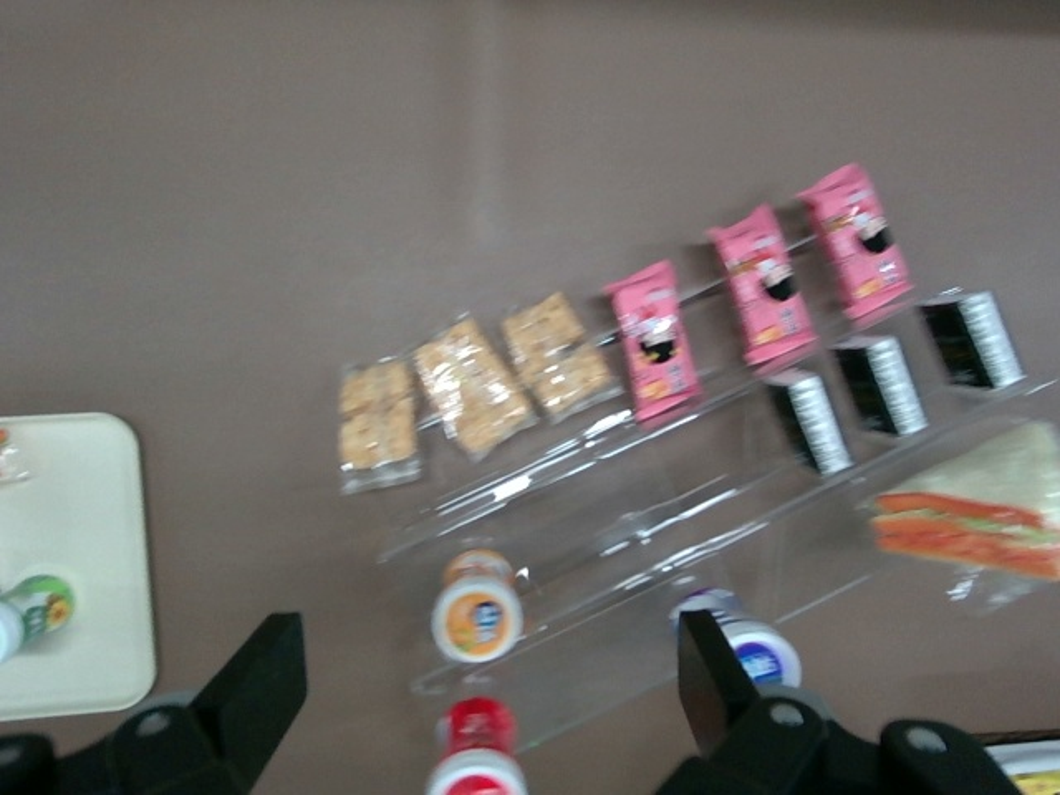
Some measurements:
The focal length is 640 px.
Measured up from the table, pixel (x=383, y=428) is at 5 cm.
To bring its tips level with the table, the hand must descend 44 cm.
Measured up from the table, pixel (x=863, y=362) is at 13 cm.
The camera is 59 cm above the table.
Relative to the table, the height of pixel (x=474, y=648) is 17 cm.
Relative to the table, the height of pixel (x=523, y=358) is 3 cm.
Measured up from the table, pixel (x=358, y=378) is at 2 cm.
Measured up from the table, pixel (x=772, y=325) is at 7 cm.
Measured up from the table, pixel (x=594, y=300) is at 0 cm.
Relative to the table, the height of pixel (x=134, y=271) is 0 cm.
